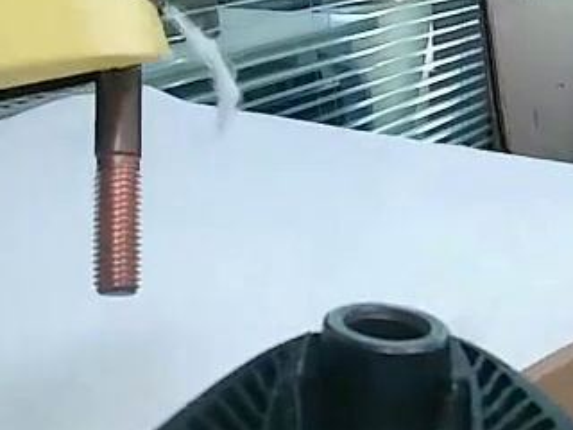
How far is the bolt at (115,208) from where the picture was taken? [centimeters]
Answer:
17.6 centimeters.
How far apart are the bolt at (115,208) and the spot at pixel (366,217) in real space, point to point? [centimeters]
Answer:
30.6 centimeters.
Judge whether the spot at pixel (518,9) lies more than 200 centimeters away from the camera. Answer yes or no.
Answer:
No.
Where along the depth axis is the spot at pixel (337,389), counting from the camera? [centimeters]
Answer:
12.1 centimeters.
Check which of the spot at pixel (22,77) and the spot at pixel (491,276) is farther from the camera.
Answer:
The spot at pixel (491,276).
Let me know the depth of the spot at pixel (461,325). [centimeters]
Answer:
33.3 centimeters.
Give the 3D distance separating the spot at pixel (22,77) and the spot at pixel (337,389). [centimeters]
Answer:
7.3 centimeters.
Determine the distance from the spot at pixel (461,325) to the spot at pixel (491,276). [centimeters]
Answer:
4.8 centimeters.
